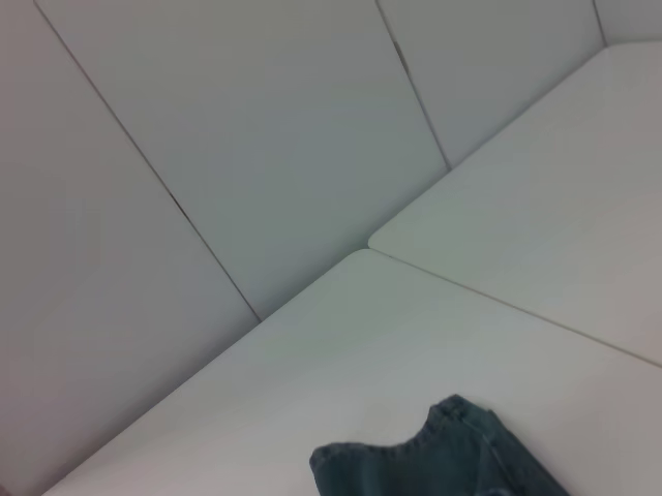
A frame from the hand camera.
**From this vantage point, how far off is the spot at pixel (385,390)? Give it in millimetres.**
664 millimeters

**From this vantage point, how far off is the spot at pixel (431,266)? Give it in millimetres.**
811 millimeters

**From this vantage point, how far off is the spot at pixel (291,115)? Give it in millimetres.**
853 millimeters

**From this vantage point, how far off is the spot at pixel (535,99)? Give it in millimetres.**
1039 millimeters

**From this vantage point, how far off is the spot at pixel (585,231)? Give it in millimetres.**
715 millimeters

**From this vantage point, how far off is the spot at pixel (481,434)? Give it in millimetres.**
547 millimeters

